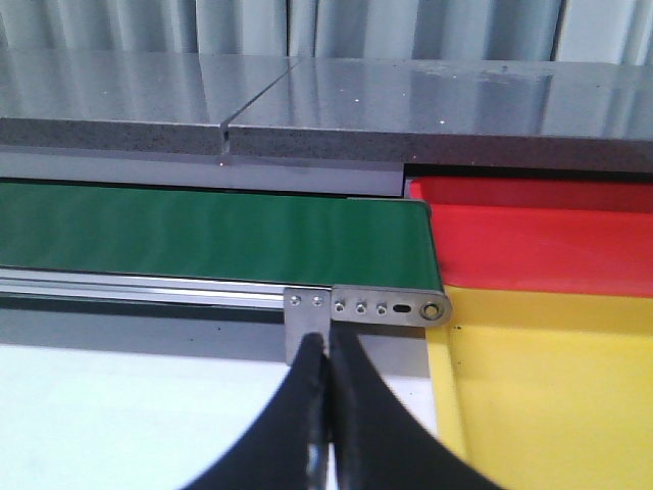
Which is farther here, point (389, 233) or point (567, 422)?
point (389, 233)

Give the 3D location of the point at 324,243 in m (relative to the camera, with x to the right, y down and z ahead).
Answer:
(0.001, 0.008, 0.400)

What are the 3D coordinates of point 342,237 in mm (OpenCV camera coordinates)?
(16, 3, 409)

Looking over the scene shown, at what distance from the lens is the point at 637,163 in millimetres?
568

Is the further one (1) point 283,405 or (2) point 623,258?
(2) point 623,258

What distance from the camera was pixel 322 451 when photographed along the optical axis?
7.1 cm

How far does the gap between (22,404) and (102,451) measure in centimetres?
7.9

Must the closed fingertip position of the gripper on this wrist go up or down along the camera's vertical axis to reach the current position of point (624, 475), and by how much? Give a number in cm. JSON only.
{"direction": "down", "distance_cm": 10.6}

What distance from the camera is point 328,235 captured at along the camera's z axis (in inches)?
16.24

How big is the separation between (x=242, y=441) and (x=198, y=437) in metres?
0.27

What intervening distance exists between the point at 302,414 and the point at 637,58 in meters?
1.29

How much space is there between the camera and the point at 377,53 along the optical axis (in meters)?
1.21

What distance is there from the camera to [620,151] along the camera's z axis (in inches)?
22.20

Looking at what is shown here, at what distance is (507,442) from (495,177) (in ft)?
1.22

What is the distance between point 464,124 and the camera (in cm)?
62.3

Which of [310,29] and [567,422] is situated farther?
[310,29]

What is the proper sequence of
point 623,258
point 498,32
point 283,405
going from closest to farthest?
point 283,405 → point 623,258 → point 498,32

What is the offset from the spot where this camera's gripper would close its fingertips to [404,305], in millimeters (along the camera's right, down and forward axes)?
(52, 17, 224)

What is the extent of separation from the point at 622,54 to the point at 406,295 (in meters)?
1.06

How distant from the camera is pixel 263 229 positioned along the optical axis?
421mm

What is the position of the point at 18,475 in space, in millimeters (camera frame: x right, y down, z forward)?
(-177, 141, 294)

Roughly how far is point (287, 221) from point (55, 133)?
1.280 ft

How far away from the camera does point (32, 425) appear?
0.33 m

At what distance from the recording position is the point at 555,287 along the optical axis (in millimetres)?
405

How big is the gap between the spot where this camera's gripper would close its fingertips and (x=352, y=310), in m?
0.23

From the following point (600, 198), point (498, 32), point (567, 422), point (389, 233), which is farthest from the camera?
point (498, 32)

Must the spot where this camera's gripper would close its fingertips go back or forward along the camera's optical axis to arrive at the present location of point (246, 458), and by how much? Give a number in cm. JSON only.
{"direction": "back", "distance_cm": 4.9}
